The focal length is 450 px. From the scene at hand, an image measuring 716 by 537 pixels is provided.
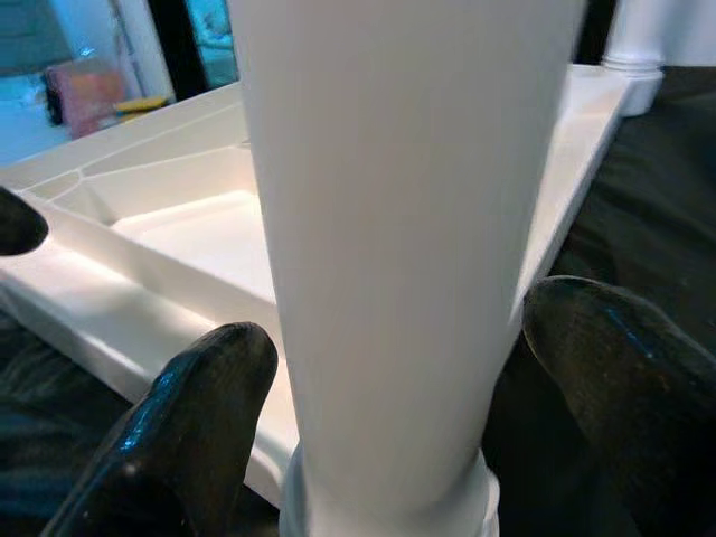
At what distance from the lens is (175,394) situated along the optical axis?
69 millimetres

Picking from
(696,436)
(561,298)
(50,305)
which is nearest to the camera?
(696,436)

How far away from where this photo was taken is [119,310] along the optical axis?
21.2 centimetres

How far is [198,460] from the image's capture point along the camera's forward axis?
0.065 metres

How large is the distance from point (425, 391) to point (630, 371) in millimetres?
32

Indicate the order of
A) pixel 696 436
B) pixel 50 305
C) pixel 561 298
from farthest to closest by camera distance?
pixel 50 305 > pixel 561 298 > pixel 696 436

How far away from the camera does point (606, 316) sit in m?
0.076

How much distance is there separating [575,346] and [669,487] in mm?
25

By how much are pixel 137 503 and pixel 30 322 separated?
8.56 inches

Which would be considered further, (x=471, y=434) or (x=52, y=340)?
(x=52, y=340)

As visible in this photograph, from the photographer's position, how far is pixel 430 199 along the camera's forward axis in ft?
0.203

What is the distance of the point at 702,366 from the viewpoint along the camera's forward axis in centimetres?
6.3

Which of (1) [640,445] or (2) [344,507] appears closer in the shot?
(1) [640,445]

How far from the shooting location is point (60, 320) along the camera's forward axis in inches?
7.90

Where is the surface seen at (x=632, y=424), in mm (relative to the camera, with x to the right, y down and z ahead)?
(41, 24, 67)

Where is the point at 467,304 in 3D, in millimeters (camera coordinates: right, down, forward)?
(18, 7, 75)

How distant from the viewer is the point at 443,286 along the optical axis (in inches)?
2.75

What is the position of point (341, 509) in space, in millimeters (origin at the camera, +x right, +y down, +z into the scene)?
(-4, 55, 100)

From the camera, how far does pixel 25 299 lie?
0.218m

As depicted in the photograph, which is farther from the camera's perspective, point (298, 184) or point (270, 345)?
point (270, 345)

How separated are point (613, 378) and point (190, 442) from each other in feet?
0.214

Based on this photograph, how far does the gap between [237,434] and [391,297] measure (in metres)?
0.038

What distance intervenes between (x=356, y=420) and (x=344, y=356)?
0.051 ft
